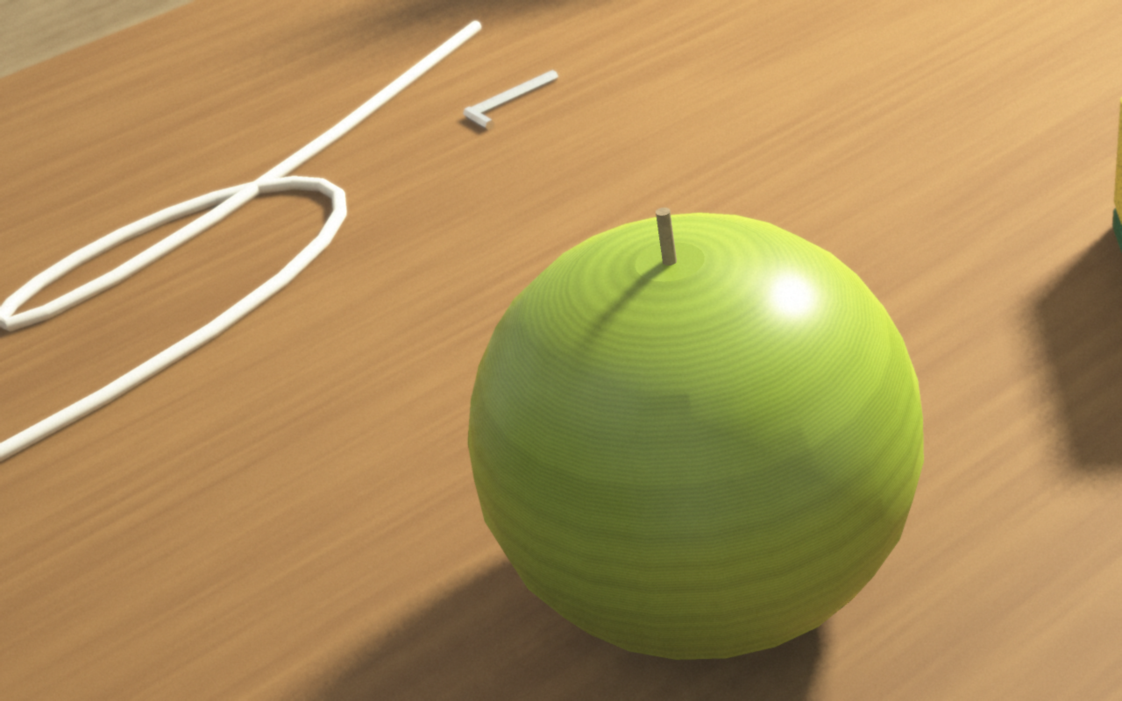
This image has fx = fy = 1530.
Input: Let me know the depth of the hex key near x=506, y=98.
Output: approximately 49.1cm
Input: Which is closer to the camera if you compare the surface at x=191, y=221 and the surface at x=776, y=327?
Output: the surface at x=776, y=327
Input: Which lies at a shorter distance from the camera: the surface at x=706, y=228 or the surface at x=642, y=138?
Output: the surface at x=706, y=228
Input: Which is closest to the camera between the surface at x=891, y=442 and the surface at x=742, y=210?
Output: the surface at x=891, y=442
Input: What is the depth value of the surface at x=747, y=449?
Output: approximately 24.5cm
